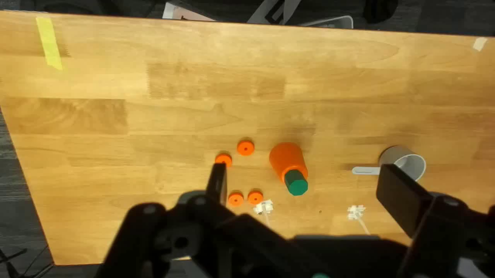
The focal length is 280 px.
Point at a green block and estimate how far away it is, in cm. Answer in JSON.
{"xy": [297, 184], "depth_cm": 53.4}
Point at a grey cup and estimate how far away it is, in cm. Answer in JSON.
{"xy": [412, 166], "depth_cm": 66.9}
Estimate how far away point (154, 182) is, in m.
0.646
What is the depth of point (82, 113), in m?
0.558
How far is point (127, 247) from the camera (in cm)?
8.8
